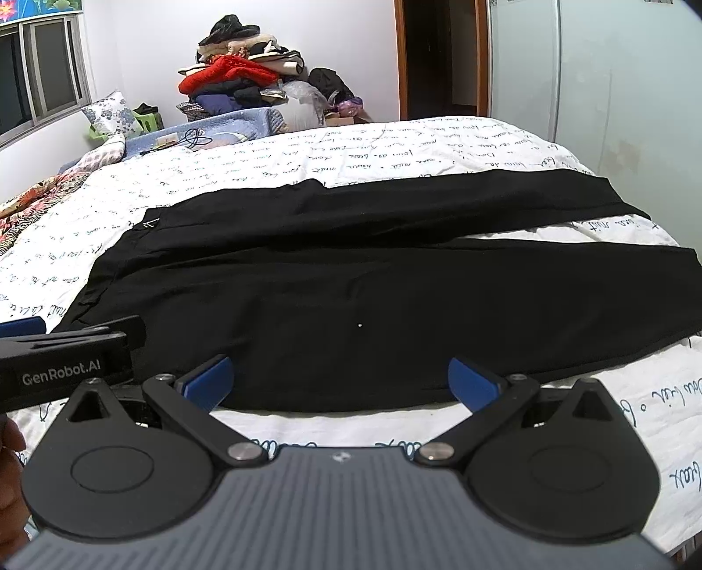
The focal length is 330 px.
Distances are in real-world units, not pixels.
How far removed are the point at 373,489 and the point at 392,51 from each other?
122.65 inches

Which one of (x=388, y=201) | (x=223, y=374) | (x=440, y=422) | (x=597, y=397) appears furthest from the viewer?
(x=388, y=201)

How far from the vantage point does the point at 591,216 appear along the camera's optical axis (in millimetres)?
334

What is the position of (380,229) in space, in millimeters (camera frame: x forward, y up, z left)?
(327, 53, -36)

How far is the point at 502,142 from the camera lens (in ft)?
1.95

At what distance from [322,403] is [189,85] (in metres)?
2.63

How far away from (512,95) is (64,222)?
1789mm

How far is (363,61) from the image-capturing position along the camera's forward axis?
2.40 metres

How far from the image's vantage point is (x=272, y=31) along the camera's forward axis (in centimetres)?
218.1

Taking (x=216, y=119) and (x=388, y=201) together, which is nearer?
(x=388, y=201)

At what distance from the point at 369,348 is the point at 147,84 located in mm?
3487

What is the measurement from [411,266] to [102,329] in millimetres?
246

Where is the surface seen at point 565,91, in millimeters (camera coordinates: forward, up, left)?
(772, 636, -741)

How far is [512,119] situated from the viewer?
4.244 feet

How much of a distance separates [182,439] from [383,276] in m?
0.24

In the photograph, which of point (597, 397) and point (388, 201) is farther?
point (388, 201)

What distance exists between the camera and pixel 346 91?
2.40m

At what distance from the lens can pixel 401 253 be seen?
310 mm

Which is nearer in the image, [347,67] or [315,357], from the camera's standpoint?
[315,357]

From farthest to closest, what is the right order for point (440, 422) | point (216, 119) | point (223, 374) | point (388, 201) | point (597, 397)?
point (216, 119) → point (388, 201) → point (440, 422) → point (223, 374) → point (597, 397)

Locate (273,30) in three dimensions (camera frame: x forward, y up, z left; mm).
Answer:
(2172, 2178, 612)

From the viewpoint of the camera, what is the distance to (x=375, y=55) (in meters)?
2.37

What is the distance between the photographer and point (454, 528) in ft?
0.12
